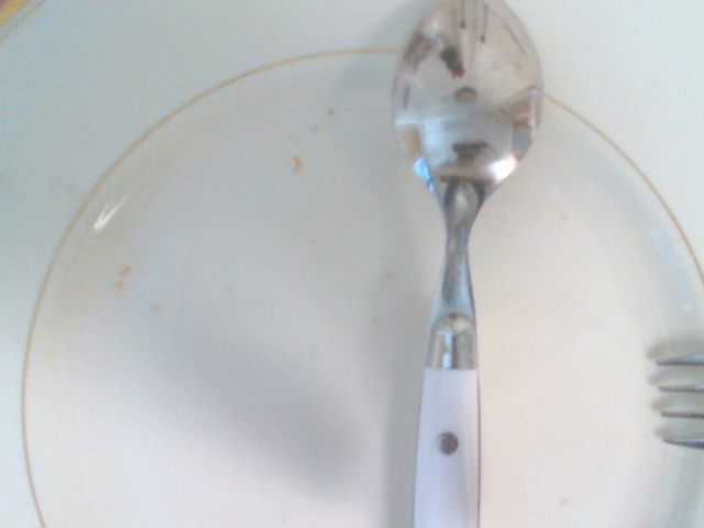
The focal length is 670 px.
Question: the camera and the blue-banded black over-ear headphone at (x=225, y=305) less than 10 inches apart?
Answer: no blue-banded black over-ear headphone in view

